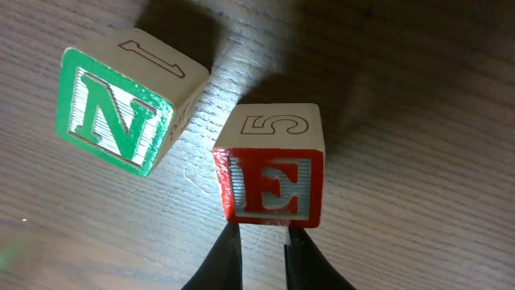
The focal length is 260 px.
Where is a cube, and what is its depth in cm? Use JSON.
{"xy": [133, 83], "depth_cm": 6.4}
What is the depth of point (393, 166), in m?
0.100
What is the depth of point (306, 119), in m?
0.081
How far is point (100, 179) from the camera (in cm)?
12.6
